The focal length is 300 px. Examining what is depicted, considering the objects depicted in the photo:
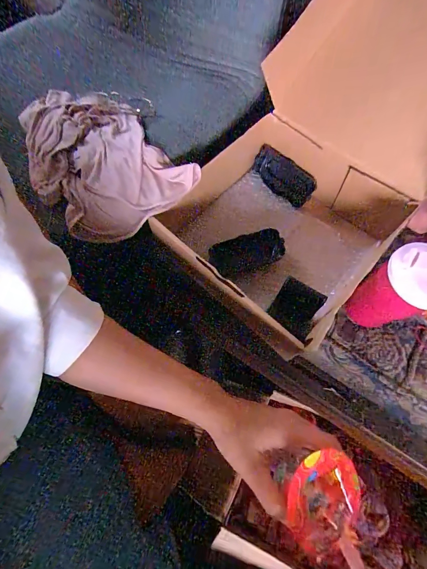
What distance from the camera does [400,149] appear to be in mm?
394

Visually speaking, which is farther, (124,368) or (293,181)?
(293,181)

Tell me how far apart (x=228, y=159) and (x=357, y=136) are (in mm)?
246

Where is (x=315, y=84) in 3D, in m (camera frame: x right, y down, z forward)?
(0.118, -0.230, 0.346)

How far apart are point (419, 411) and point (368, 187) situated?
12.36 inches

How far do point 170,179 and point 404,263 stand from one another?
11.87 inches

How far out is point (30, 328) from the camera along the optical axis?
0.743ft

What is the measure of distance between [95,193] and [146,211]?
6.6cm

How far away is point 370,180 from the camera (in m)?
0.423

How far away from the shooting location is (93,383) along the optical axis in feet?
0.930

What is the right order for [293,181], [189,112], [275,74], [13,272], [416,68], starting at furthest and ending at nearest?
1. [293,181]
2. [189,112]
3. [275,74]
4. [416,68]
5. [13,272]

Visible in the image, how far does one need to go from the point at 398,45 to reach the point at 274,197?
0.911ft

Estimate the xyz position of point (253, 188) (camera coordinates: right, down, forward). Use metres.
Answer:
(0.069, -0.165, 0.512)

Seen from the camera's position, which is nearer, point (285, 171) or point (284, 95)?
point (284, 95)

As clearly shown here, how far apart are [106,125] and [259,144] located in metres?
0.251

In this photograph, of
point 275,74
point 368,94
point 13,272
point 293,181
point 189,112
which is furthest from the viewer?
point 293,181

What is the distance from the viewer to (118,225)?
0.389 meters

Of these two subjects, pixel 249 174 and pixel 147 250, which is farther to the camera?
pixel 249 174

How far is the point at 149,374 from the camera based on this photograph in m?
0.288

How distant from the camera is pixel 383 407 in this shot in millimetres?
422

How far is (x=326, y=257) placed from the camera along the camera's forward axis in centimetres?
48.2

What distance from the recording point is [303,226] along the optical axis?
1.652ft

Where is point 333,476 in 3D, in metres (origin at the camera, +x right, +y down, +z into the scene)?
(0.099, 0.158, 0.247)
